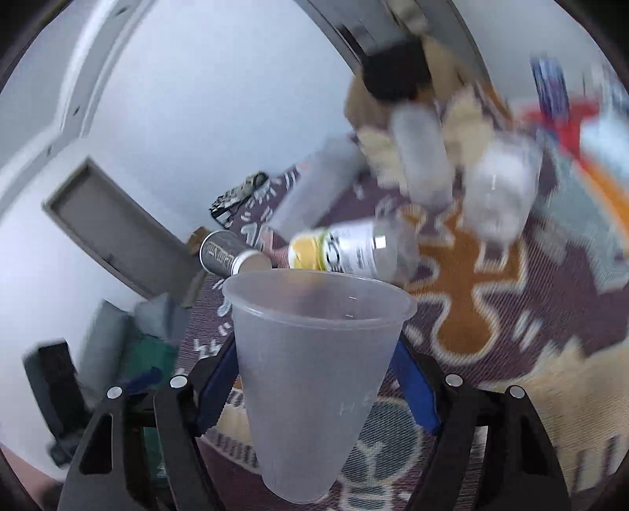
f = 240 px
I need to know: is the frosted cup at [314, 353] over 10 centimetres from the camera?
No
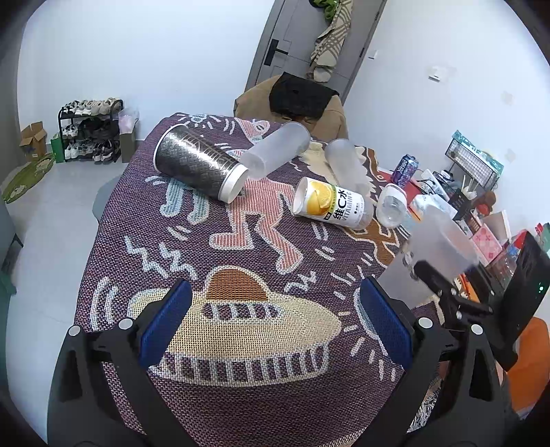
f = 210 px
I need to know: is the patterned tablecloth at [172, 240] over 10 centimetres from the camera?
Yes
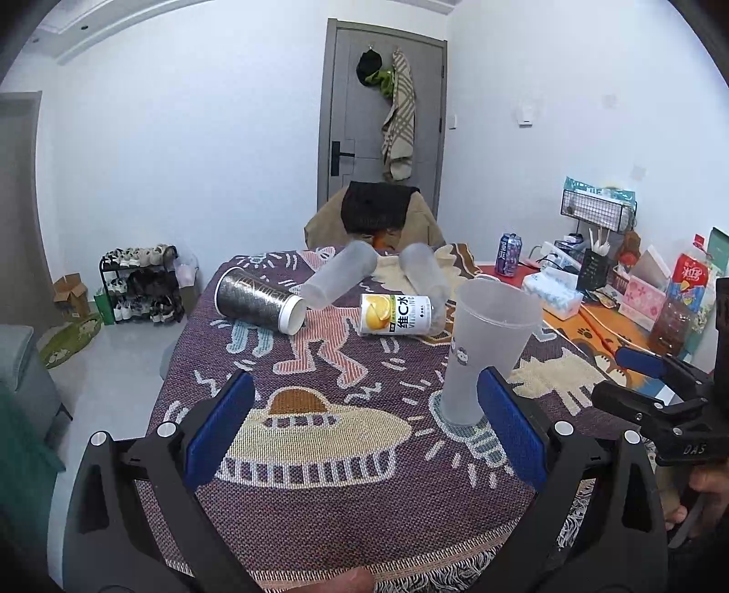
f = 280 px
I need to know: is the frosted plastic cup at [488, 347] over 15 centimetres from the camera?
Yes
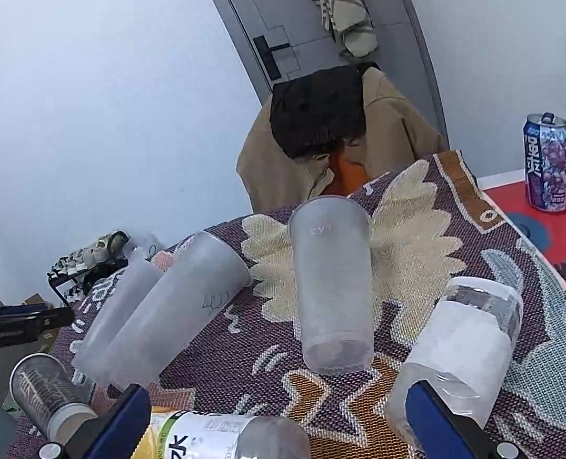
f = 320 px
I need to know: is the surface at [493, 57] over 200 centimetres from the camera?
No
